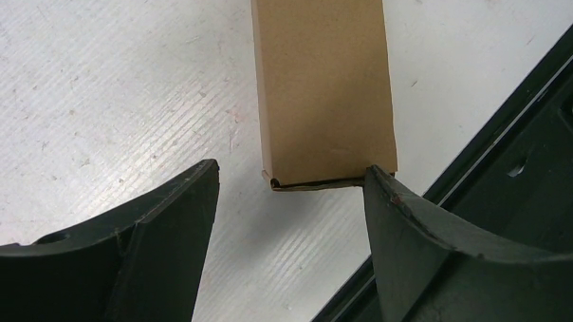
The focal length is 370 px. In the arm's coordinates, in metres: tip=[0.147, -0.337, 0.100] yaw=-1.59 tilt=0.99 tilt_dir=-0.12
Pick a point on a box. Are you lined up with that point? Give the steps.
Box: at (319, 31)
Where the gripper would land if lowered vertically: (289, 171)
Offset right in the picture: about 0.012 m
Offset up in the picture: about 0.057 m
Picture right, in the arm's axes = (cos(yaw), sin(yaw)) = (cos(-1.59), sin(-1.59)) = (-0.019, -1.000)
Picture up, in the arm's axes = (-sin(yaw), cos(yaw)) = (1.000, -0.019)
Move = offset right * picture right + offset up * picture up = 0.012 * (-0.019, -1.000) + 0.057 * (1.000, -0.019) = (0.057, -0.013) m
Goal = tip + move = (0.147, -0.337) + (0.057, -0.013) = (0.204, -0.350) m
Distance to move = sqrt(0.057^2 + (-0.013)^2) = 0.058 m
Lined up (within 0.02 m)? 0.058 >= 0.02, so no
